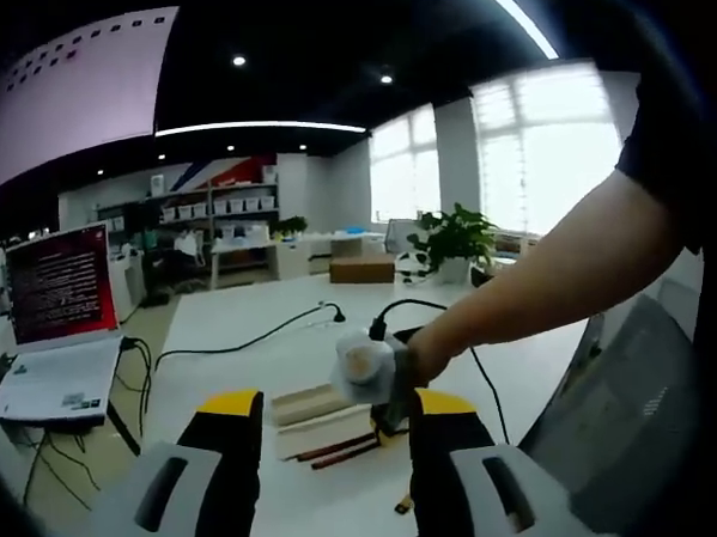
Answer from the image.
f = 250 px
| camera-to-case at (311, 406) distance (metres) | 0.37 |
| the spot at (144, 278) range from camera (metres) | 3.21 |
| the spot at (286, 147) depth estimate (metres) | 5.50 |
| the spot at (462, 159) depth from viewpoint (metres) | 2.63 |
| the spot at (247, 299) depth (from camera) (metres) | 0.95 |
